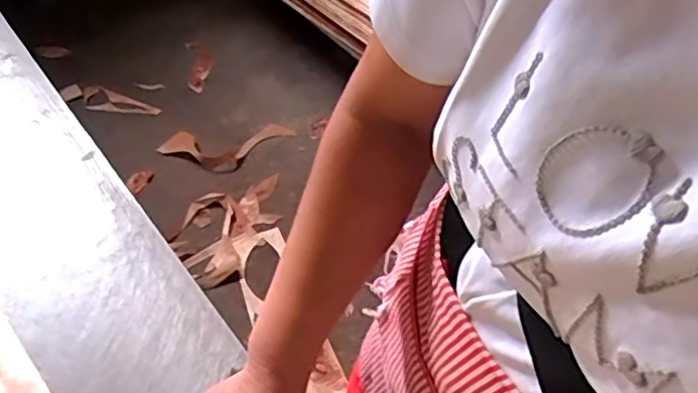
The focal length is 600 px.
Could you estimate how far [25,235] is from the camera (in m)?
0.684

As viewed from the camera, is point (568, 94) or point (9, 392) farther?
point (9, 392)

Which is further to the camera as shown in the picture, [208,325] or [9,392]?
[208,325]

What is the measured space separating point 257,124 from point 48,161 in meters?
1.265

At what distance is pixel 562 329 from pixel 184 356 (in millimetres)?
426

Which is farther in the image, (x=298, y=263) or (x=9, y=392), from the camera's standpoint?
(x=9, y=392)

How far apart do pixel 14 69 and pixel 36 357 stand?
59.9 cm

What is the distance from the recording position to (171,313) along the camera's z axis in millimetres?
624

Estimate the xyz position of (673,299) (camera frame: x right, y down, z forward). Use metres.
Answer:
(0.103, 0.033, 0.217)

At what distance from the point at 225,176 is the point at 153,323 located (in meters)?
1.238

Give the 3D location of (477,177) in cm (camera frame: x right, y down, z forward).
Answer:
(5.5, -0.9, 27.6)

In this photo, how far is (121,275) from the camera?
65.2 cm

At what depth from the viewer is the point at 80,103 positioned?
2118 mm

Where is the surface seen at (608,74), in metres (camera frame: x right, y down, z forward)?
(0.087, -0.042, 0.219)

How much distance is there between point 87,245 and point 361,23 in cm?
115.6

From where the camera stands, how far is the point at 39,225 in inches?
27.51

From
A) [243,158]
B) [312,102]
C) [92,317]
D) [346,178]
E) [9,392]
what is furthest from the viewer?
[312,102]

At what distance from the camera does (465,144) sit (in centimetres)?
28.3

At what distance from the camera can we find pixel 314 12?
1.685 meters

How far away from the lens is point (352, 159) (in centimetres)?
42.0

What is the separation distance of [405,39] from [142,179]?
1615 mm

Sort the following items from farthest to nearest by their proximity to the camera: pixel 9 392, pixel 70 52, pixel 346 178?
pixel 70 52 > pixel 9 392 > pixel 346 178

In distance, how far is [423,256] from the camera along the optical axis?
0.477 m
